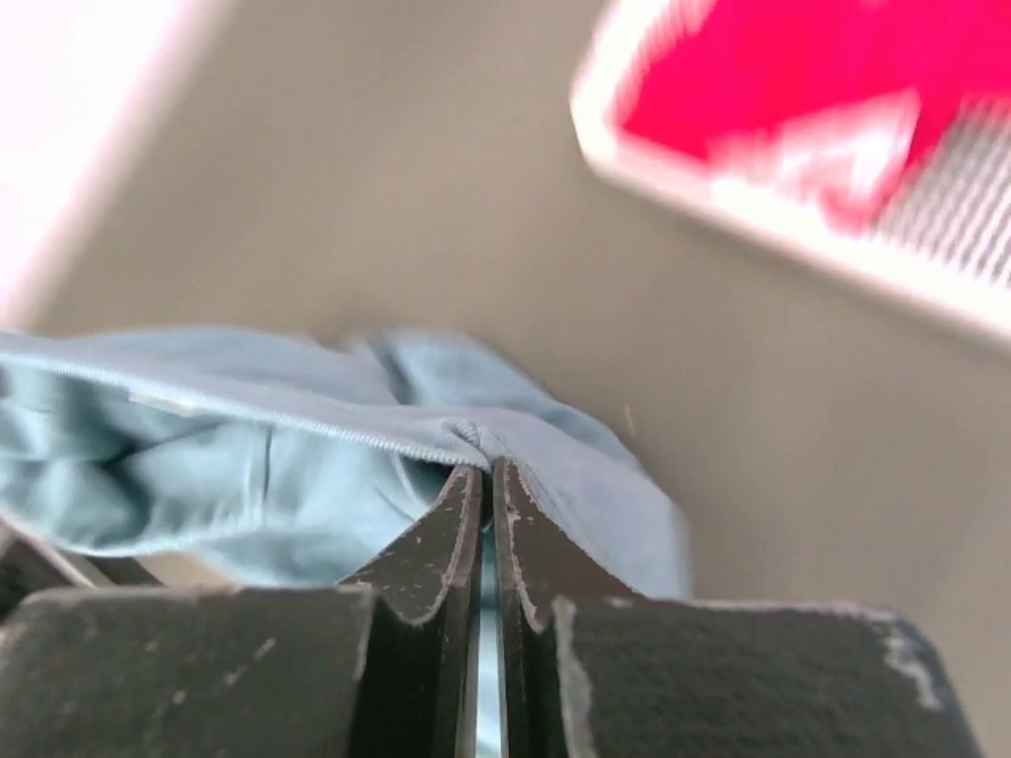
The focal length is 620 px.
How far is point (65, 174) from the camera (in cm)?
66.2
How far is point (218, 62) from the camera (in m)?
0.680
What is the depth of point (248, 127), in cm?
64.1
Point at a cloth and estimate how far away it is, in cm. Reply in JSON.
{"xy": [815, 101], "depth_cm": 36.7}
